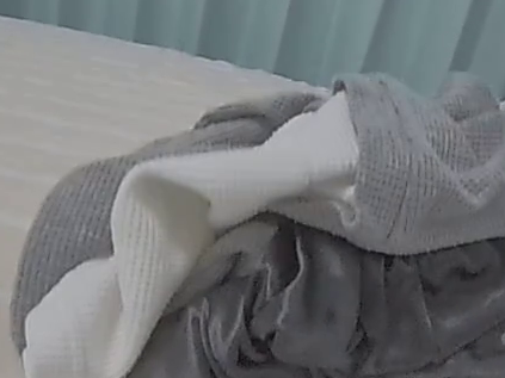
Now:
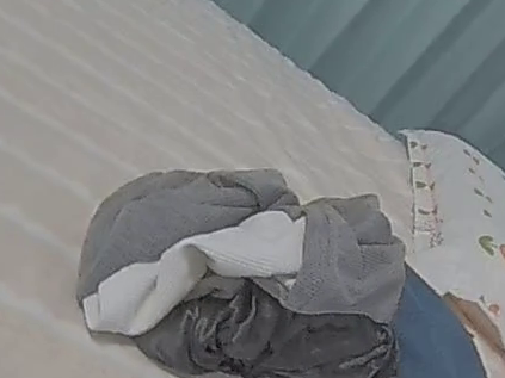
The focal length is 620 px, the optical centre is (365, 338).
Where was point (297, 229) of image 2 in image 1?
[337, 108]
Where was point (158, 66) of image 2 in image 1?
[155, 107]
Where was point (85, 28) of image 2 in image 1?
[56, 94]
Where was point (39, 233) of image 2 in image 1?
out of view
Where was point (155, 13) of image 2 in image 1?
[149, 74]
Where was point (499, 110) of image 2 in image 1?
out of view
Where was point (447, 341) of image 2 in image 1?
out of view
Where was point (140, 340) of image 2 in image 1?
out of view
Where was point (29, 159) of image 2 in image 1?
out of view
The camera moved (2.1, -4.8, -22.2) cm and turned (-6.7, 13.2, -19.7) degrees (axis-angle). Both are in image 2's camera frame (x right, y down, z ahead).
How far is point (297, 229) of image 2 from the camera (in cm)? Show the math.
Same point in image 1: (337, 108)
Lens distortion: too large to triangulate
Depth by eye ≈ 44.5 cm
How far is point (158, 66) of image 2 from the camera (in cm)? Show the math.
Same point in image 1: (155, 107)
Lens distortion: too large to triangulate
Depth by eye ≈ 77.7 cm
